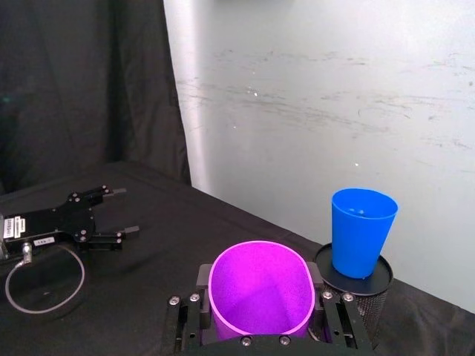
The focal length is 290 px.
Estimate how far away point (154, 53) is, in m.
0.884
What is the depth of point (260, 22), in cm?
76.8
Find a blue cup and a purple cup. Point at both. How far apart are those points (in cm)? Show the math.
Blue cup: at (360, 224), depth ~ 27.3 cm
Purple cup: at (261, 285), depth ~ 16.8 cm
Gap in the image plane ~ 10.3 cm
Depth gap = 27.3 - 16.8 = 10.5 cm
Distance = sqrt(gap in the image plane**2 + depth gap**2) = sqrt(10.3**2 + 10.5**2) = 14.7 cm
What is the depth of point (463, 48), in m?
0.521
